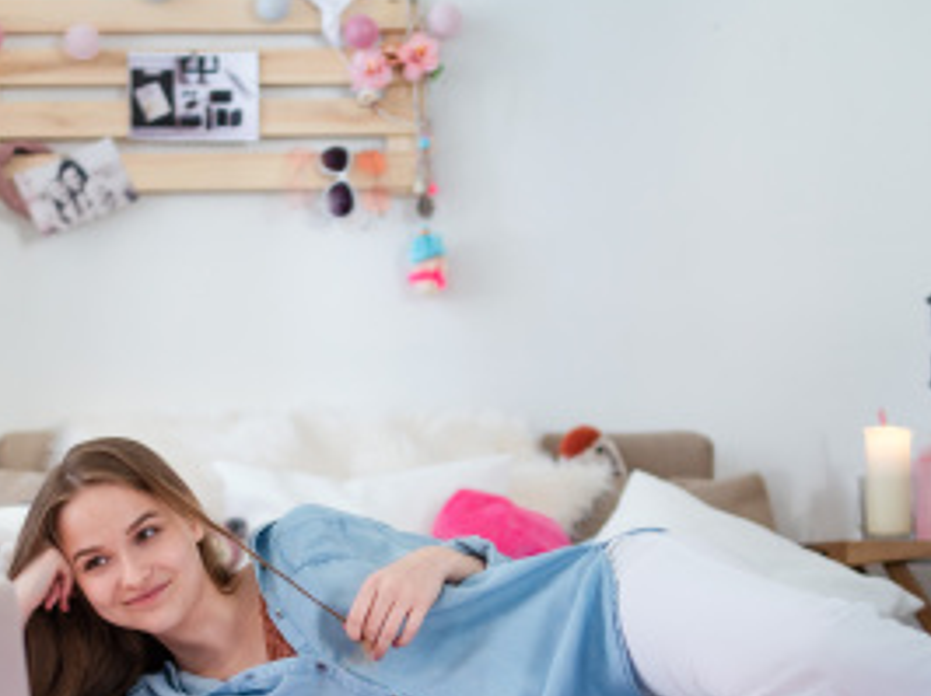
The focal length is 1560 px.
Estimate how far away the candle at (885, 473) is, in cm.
284.4
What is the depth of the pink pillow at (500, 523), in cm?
245.7
